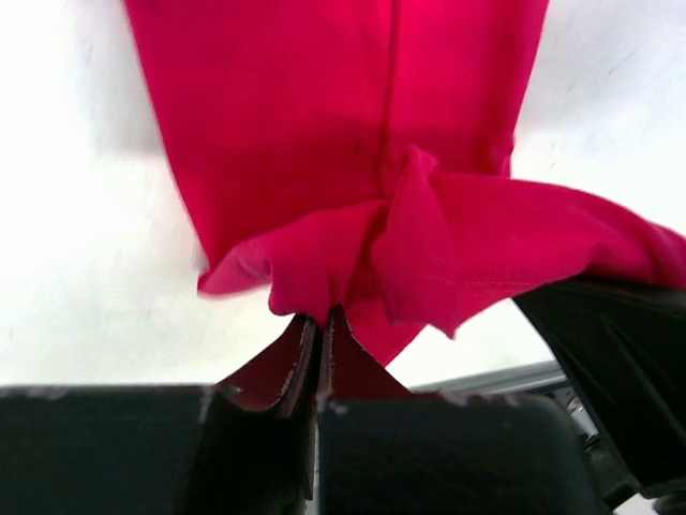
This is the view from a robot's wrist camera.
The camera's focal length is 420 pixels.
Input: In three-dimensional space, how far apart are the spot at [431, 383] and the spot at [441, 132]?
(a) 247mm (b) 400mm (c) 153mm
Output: (a) 247mm
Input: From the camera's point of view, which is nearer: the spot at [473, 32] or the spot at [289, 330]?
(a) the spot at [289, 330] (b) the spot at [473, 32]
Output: (a) the spot at [289, 330]
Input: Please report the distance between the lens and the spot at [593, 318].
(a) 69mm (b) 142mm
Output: (b) 142mm
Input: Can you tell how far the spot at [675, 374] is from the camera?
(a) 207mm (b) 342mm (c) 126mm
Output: (c) 126mm
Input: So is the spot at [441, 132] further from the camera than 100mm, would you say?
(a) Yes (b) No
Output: (a) Yes
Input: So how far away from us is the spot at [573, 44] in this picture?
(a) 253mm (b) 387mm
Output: (a) 253mm
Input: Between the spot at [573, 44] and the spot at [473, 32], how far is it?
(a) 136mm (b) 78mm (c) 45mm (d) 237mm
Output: (b) 78mm
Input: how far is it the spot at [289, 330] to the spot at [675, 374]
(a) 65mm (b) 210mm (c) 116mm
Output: (c) 116mm
